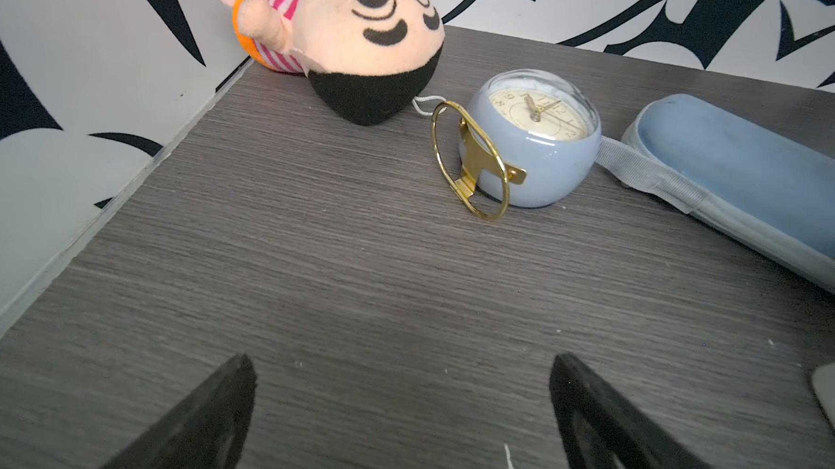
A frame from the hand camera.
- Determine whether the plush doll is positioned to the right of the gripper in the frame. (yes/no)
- No.
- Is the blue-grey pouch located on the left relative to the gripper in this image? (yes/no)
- No.
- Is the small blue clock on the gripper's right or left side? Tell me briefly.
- Right, judging by the image.
